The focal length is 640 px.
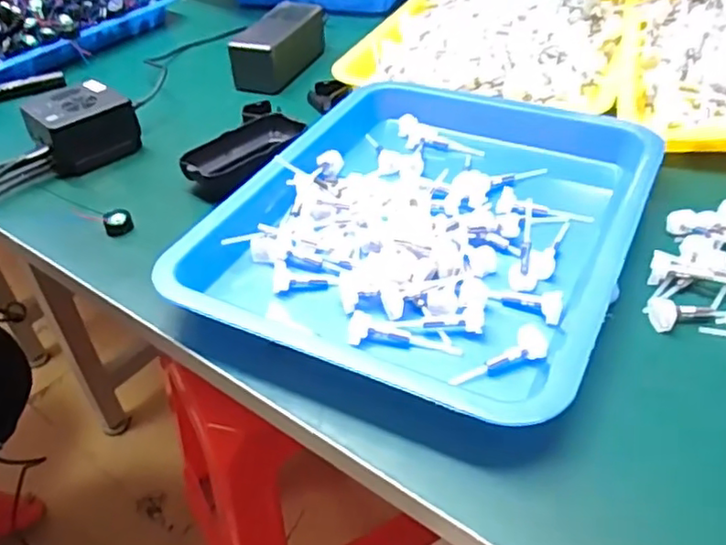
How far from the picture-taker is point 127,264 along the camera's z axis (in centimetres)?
46.7

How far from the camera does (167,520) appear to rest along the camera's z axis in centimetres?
111.4

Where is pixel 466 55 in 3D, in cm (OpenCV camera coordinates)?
(9.8, -20.6, 62.2)

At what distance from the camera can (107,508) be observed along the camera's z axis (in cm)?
115.8

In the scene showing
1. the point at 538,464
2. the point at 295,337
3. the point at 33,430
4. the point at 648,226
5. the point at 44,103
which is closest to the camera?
the point at 538,464

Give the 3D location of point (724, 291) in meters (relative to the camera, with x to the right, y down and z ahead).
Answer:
(0.222, 0.012, 0.401)

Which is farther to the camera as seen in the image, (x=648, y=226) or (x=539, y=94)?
(x=539, y=94)

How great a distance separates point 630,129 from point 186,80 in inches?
17.72

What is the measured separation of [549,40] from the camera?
64.6 cm

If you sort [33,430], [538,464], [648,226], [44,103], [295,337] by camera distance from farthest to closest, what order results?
[33,430]
[44,103]
[648,226]
[295,337]
[538,464]

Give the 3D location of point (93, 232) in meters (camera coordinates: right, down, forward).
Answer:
(-0.206, -0.031, 0.481)

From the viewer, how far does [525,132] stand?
556 millimetres

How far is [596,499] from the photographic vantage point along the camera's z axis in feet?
1.028

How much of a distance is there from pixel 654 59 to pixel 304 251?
386 mm

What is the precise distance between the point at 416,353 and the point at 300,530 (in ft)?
2.653

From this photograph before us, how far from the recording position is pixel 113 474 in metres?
1.210

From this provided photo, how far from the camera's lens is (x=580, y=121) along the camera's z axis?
0.533m

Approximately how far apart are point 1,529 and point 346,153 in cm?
93.0

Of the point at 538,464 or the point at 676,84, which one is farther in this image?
the point at 676,84

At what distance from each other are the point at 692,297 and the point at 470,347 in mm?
153

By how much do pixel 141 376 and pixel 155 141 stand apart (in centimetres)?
78.8

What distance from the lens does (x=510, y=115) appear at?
565 mm

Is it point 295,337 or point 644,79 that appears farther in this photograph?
point 644,79
